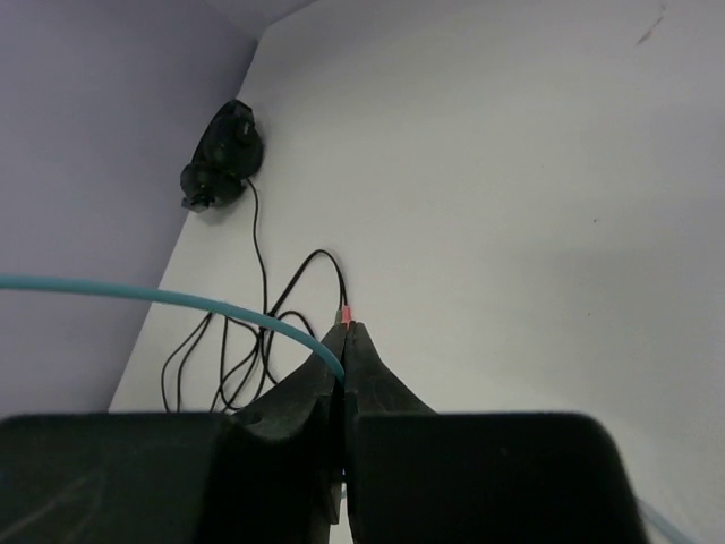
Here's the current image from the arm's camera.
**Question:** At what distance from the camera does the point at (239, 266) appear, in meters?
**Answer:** 0.543 meters

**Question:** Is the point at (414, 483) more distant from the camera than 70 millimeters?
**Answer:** no

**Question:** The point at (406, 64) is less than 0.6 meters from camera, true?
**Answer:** yes

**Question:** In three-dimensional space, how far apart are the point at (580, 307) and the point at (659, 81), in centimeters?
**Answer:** 13.8 centimeters

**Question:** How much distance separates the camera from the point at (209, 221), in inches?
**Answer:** 26.1 inches

